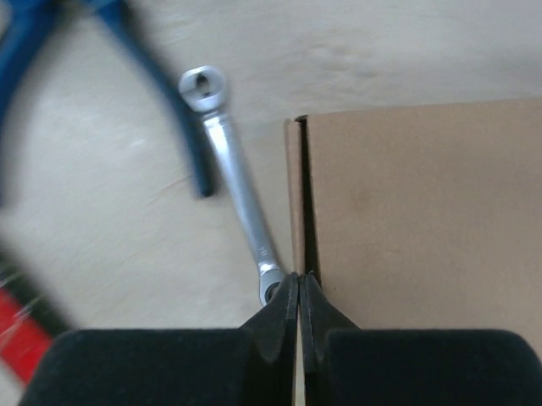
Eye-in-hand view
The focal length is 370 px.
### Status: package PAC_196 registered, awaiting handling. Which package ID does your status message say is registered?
The registered package is PAC_196.

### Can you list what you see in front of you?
Cardboard box, wrench, blue-handled tool, red and black object, black gripper fingers

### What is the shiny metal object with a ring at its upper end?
A wrench

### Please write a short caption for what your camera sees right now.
A robot's black gripper closes in near a brown cardboard box, with a wrench and other tools lying on a pale surface.

### Depth reading at the silver wrench at x=235, y=182, in cm? Roughly is fine.
20 cm.

